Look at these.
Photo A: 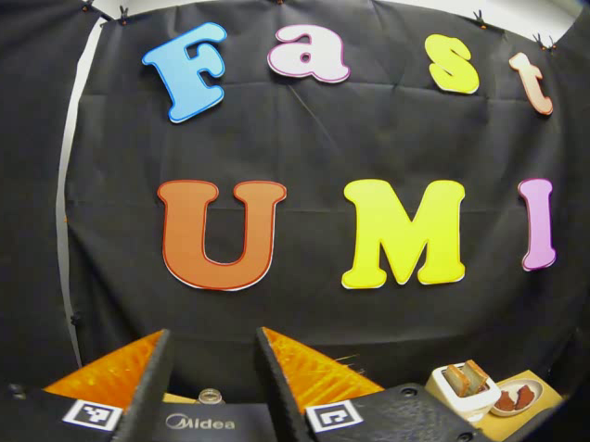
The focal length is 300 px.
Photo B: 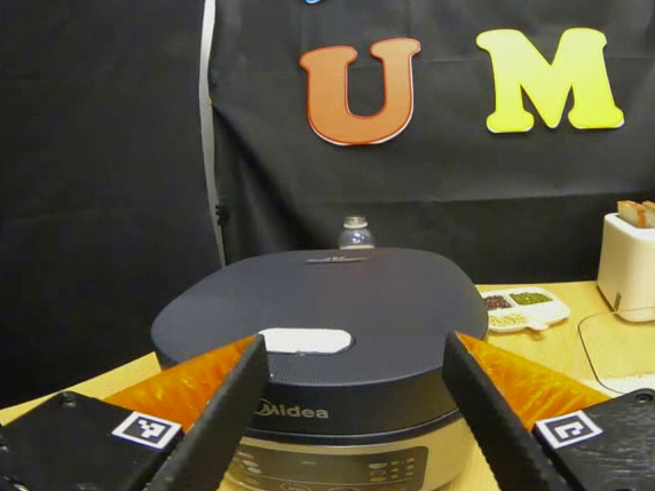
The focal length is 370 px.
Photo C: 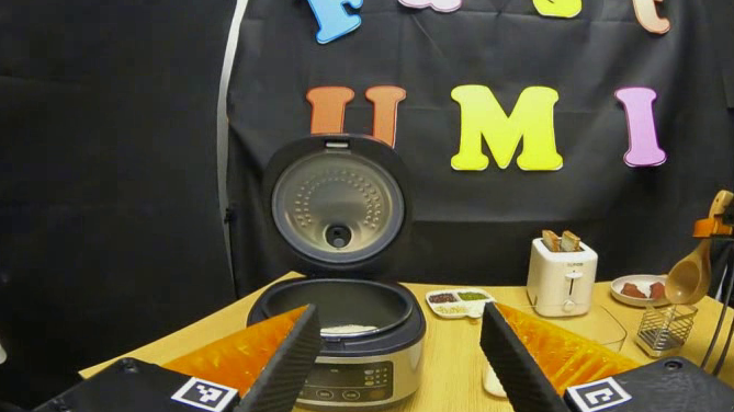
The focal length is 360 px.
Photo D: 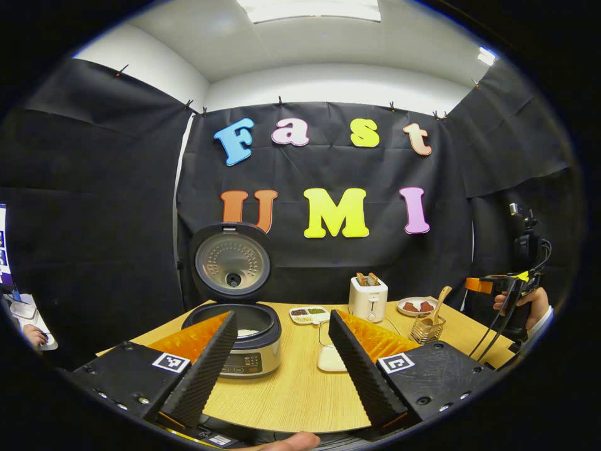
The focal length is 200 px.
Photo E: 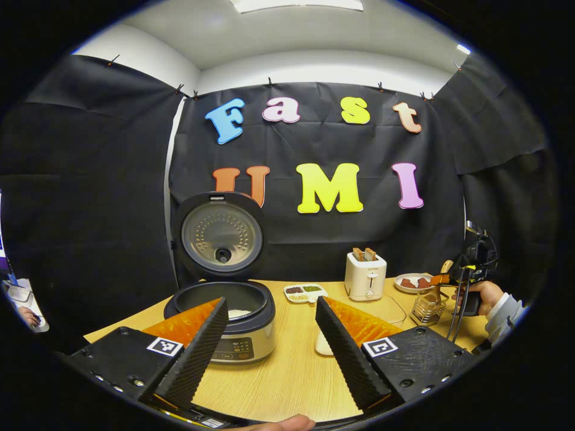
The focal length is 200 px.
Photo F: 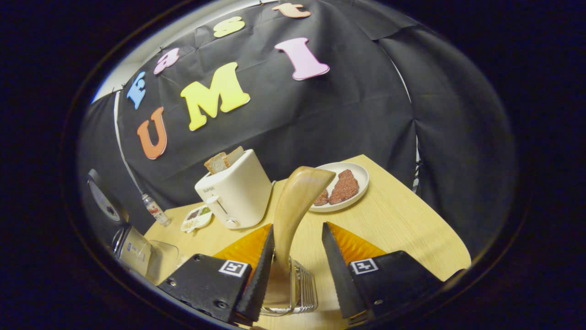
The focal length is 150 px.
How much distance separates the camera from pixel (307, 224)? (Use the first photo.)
~726 mm.

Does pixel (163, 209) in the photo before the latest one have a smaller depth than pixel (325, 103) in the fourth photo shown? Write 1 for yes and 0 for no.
1

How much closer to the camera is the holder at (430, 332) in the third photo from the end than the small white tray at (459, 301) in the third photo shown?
387 mm.

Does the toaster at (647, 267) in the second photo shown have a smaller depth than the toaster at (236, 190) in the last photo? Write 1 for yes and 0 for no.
0

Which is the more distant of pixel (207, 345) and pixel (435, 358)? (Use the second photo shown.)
Pixel (207, 345).

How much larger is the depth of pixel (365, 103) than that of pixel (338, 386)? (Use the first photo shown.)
~650 mm.

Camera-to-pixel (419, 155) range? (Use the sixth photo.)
~600 mm.

